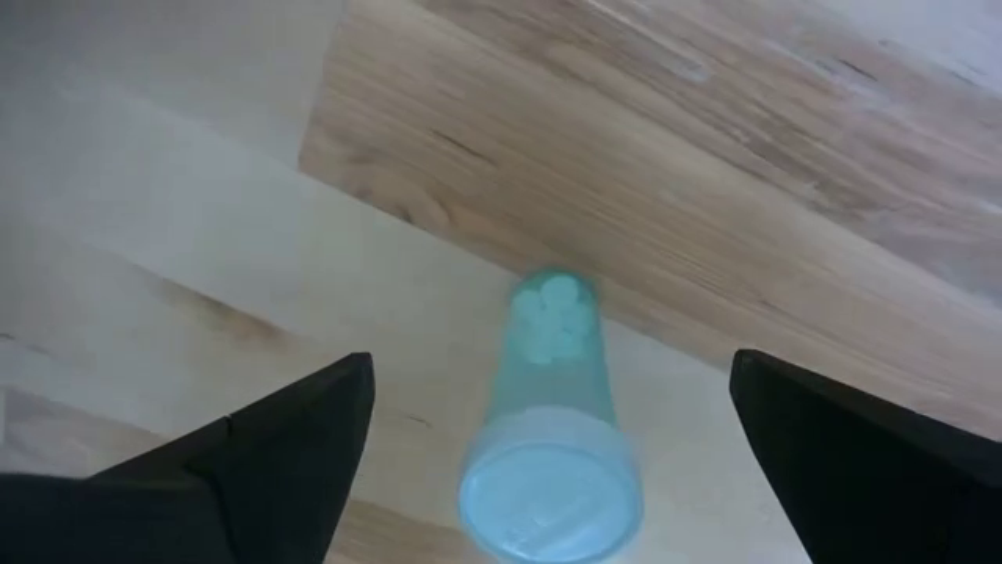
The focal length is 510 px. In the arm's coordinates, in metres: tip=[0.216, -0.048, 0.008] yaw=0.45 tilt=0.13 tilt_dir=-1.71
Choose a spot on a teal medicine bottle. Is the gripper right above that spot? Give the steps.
Teal medicine bottle: pixel (547, 361)
Where the gripper would land: (552, 375)
Offset right in the image ≈ -0.001 m
Offset up in the image ≈ 0.012 m
Image right, in the arm's axes = (cos(yaw), sin(yaw)) = (cos(0.45), sin(0.45)) = (0.900, 0.435)
Image up, in the arm's axes = (-sin(yaw), cos(yaw)) = (-0.435, 0.900)
Move = offset right * image right + offset up * image up = -0.001 * (0.900, 0.435) + 0.012 * (-0.435, 0.900) = (-0.006, 0.010) m
New position = tip + move = (0.216, -0.048) + (-0.006, 0.010) = (0.210, -0.038) m
Length of the move = sqrt((-0.006)^2 + 0.010^2) = 0.012 m
Lined up (within 0.02 m)? 0.012 < 0.02, so yes
